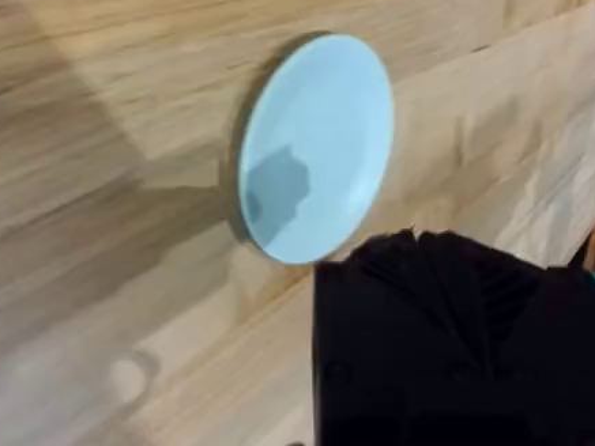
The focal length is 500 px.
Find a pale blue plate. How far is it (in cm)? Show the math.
Pixel: (320, 128)
Edge pixels: (287, 263), (344, 36)
Span in the image = √((344 - 287)² + (263 - 36)²) = 234 px
Real span ≈ 11.3 cm
Depth = focal length · real span / span in the image = 500 · 11.3 / 234 = 24.1 cm
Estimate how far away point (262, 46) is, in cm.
20.6
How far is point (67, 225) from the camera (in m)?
0.166
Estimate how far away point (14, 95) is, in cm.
14.2
